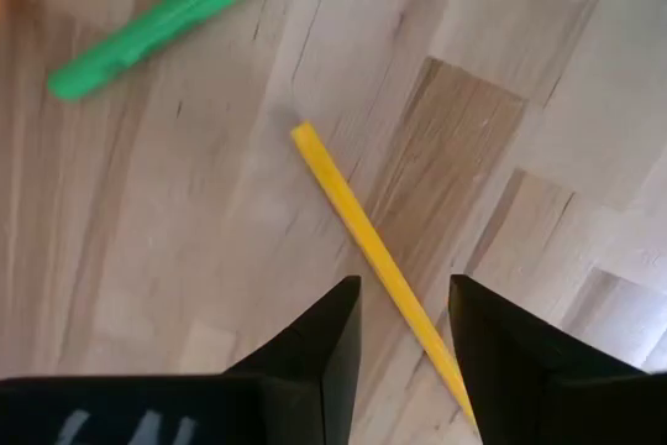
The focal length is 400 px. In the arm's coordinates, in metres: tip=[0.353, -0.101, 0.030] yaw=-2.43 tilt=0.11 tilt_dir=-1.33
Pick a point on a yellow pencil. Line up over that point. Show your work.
Yellow pencil: at (383, 265)
Going straight down, the gripper lands at: (395, 246)
Gap right in the picture ≈ -0.005 m
Gap up in the picture ≈ -0.005 m
Picture right, in the arm's axes = (cos(yaw), sin(yaw)) = (cos(-2.43), sin(-2.43)) = (-0.757, -0.653)
Picture up, in the arm's axes = (-sin(yaw), cos(yaw)) = (0.653, -0.757)
Move = gap right * picture right + gap up * picture up = -0.005 * (-0.757, -0.653) + (-0.005) * (0.653, -0.757) = (0.001, 0.007) m
Goal = tip + move = (0.353, -0.101) + (0.001, 0.007) = (0.354, -0.094) m
Length of the move = sqrt(0.001^2 + 0.007^2) = 0.007 m
Lined up already (within 0.02 m)? 0.007 < 0.02, so yes
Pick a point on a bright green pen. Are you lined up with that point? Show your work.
Bright green pen: at (143, 48)
Going straight down, the gripper lands at: (395, 246)
Gap right in the picture ≈ -0.079 m
Gap up in the picture ≈ 0.067 m
Picture right, in the arm's axes = (cos(yaw), sin(yaw)) = (cos(-2.43), sin(-2.43)) = (-0.757, -0.653)
Picture up, in the arm's axes = (-sin(yaw), cos(yaw)) = (0.653, -0.757)
Move = gap right * picture right + gap up * picture up = -0.079 * (-0.757, -0.653) + 0.067 * (0.653, -0.757) = (0.104, 0.001) m
Goal = tip + move = (0.353, -0.101) + (0.104, 0.001) = (0.457, -0.100) m
Length of the move = sqrt(0.104^2 + 0.001^2) = 0.104 m
Lined up (within 0.02 m)? 0.104 >= 0.02, so no
